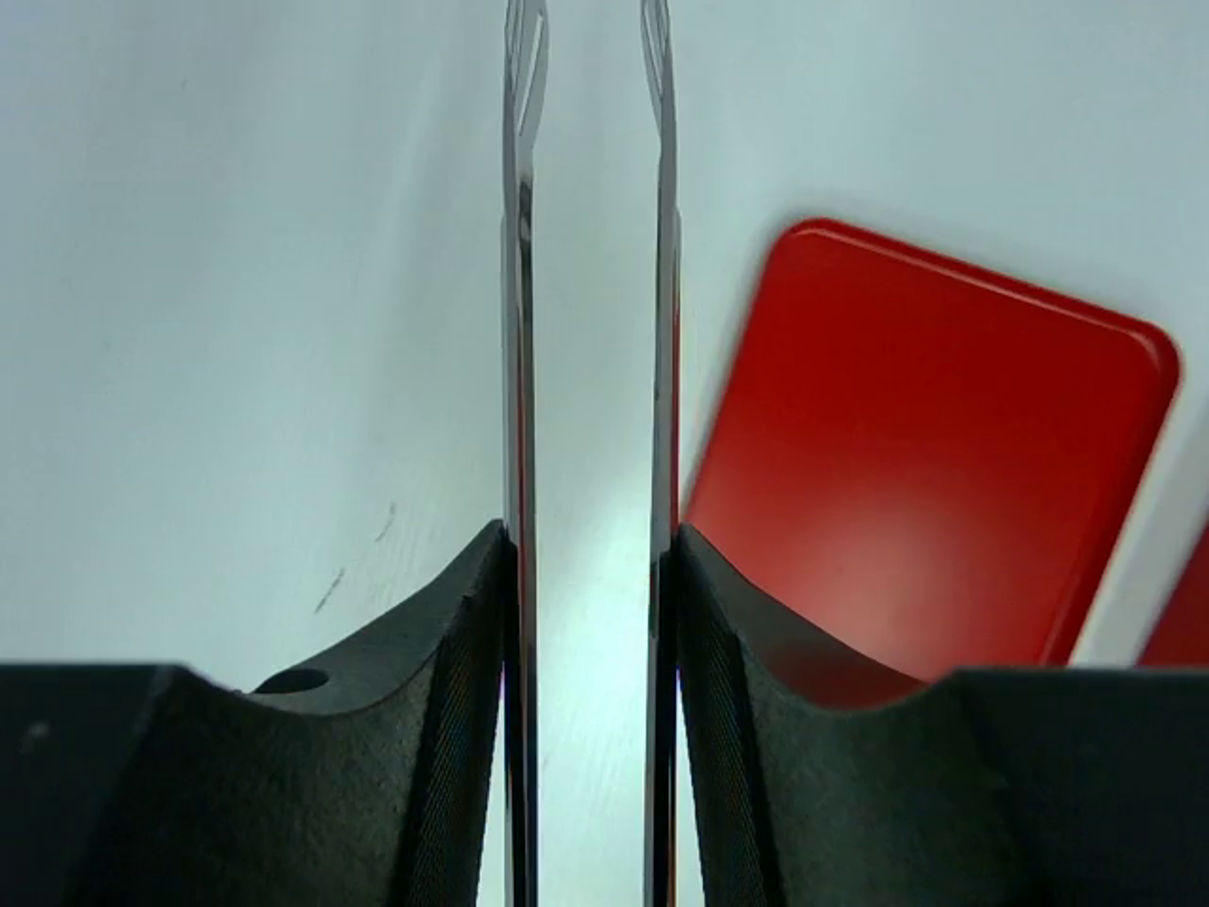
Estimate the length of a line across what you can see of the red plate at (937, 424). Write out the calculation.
Actual size ~ 18.8 cm
Opposite edges: (724, 398), (1118, 529)
Size in the image = sqrt((1118 - 724)**2 + (529 - 398)**2) = 415 px
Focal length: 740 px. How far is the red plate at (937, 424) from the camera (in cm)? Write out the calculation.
Distance from the camera = focal length * actual size / size in the image = 740 * 18.8 / 415 = 33.5 cm
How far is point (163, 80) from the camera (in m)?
0.314
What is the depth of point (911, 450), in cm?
32.7
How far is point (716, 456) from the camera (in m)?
0.327
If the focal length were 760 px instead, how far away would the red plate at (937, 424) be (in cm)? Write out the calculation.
Distance from the camera = focal length * actual size / size in the image = 760 * 18.8 / 415 = 34.4 cm
